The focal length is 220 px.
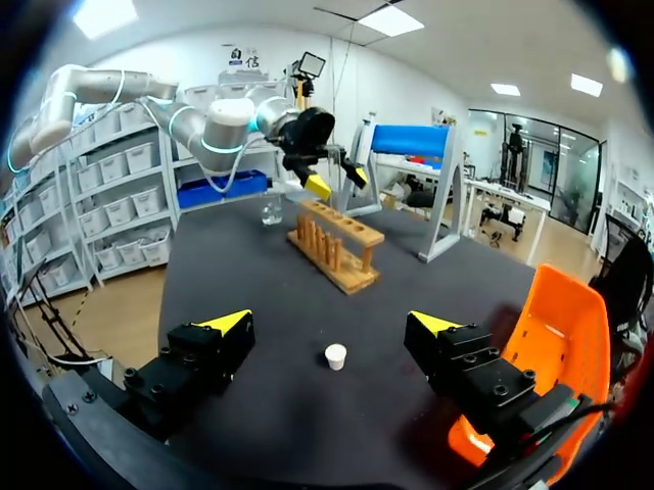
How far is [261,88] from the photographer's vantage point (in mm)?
416

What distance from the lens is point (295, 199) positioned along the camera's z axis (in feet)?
2.519

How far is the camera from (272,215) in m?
0.585

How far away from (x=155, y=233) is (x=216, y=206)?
1.501m

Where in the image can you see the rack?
(332,246)

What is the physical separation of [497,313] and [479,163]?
6152mm

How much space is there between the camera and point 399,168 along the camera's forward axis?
2.170 metres

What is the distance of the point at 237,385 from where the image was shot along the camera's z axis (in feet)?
0.586

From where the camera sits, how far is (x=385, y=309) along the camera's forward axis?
11.48 inches

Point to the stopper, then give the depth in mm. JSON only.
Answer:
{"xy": [336, 355], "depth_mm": 199}

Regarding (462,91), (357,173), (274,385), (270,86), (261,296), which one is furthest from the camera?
(462,91)

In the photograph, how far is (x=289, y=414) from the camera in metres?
0.154

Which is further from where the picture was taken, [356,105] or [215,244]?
[356,105]

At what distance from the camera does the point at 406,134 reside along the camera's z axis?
42.3cm

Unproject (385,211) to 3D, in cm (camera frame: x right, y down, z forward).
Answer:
(17.5, -8.7, 67.7)

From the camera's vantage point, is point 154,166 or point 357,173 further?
point 154,166

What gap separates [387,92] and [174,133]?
349.5 centimetres

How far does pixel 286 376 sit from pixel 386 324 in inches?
5.75

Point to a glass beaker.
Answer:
[271, 209]

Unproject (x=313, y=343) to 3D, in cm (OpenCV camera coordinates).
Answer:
(-2.2, 12.9, 24.2)
